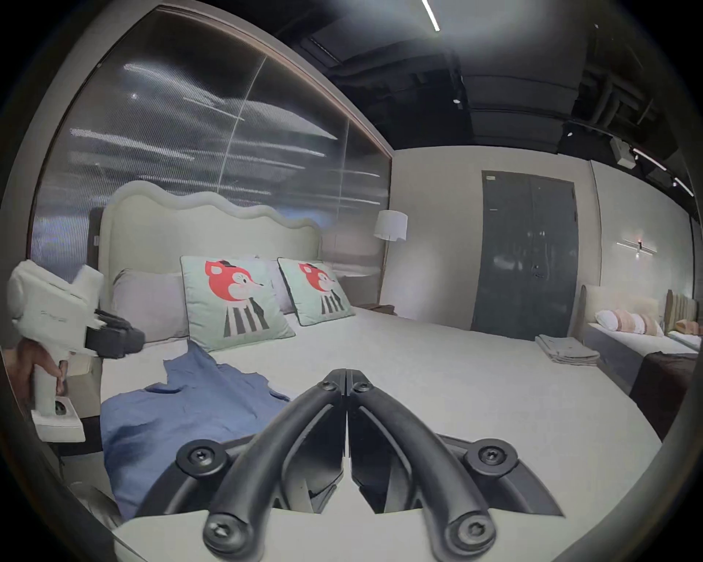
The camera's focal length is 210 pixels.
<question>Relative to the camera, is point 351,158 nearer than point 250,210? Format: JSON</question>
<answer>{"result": false}</answer>
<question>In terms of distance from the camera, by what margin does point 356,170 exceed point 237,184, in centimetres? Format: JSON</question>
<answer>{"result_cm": 113}</answer>
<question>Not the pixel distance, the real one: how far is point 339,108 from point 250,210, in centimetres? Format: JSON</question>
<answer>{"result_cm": 167}</answer>
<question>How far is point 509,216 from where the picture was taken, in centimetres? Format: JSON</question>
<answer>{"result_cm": 210}</answer>
